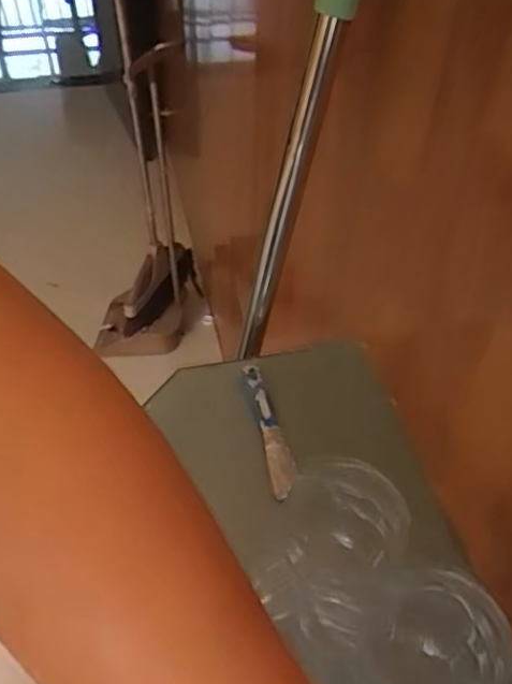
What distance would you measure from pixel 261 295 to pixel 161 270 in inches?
42.50

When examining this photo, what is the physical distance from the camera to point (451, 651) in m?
0.400

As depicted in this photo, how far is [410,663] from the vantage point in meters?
0.410

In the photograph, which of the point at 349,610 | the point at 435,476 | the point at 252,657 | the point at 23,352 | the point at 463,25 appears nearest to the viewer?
the point at 252,657

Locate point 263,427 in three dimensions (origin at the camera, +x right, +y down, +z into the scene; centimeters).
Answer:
(0.6, 7.6, 54.4)

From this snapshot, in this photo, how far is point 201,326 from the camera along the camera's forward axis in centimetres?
184.0

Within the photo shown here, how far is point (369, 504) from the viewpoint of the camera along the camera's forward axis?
1.420 ft

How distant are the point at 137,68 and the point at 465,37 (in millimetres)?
1055

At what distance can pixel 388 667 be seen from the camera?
0.408 meters

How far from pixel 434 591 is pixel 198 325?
1.498 metres

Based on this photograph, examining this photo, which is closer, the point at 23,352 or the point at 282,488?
the point at 23,352

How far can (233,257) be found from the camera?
1830 millimetres

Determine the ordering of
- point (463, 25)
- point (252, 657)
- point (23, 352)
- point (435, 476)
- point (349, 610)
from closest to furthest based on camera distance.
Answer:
point (252, 657) → point (23, 352) → point (349, 610) → point (463, 25) → point (435, 476)

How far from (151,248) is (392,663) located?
4.685 feet

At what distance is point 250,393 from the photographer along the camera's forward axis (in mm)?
574

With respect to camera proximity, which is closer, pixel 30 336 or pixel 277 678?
pixel 277 678

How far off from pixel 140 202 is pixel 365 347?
4.025 feet

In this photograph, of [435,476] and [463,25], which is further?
[435,476]

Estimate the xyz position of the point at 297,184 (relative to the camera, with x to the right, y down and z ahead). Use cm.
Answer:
(3.9, -14.7, 58.2)

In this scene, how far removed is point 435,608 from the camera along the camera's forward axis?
389mm

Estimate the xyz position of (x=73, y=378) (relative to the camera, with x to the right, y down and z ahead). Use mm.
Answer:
(-65, 13, 217)

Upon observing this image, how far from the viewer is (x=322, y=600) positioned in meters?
0.375

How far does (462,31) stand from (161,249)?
130.6 centimetres
